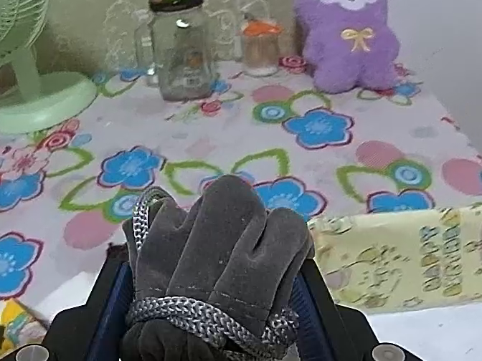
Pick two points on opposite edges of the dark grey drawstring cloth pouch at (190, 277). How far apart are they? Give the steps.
Actual size: about 4.1 cm
Edges: (131, 266), (289, 297)
Size in pixels = sqrt((289 - 131)^2 + (297 - 266)^2) = 161 px
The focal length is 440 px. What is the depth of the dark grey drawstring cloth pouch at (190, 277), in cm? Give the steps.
Distance from the camera = focal length * actual size / size in pixels = 440 * 4.1 / 161 = 11.2 cm
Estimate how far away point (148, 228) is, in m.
0.121
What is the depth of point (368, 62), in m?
0.552
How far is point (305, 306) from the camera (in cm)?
9.6
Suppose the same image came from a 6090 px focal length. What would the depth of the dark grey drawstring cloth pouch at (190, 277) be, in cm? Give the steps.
Distance from the camera = focal length * actual size / size in pixels = 6090 * 4.1 / 161 = 155.1 cm
